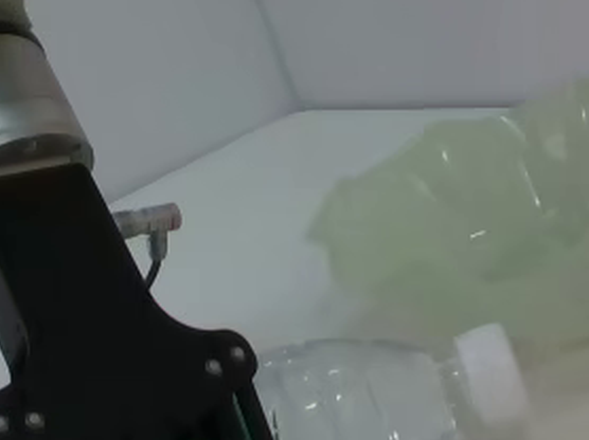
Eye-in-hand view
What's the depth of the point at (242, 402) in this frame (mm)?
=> Estimated at 386 mm.
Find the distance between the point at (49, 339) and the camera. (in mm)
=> Roughly 367 mm.
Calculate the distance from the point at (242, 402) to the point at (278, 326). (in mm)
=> My estimate is 266 mm.
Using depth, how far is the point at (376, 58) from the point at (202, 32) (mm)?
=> 163 mm or so.
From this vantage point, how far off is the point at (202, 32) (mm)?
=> Maybe 1064 mm.
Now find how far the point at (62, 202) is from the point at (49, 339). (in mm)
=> It comes to 51 mm.
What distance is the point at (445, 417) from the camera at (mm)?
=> Estimated at 452 mm.
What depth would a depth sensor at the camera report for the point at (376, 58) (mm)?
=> It's 984 mm away.
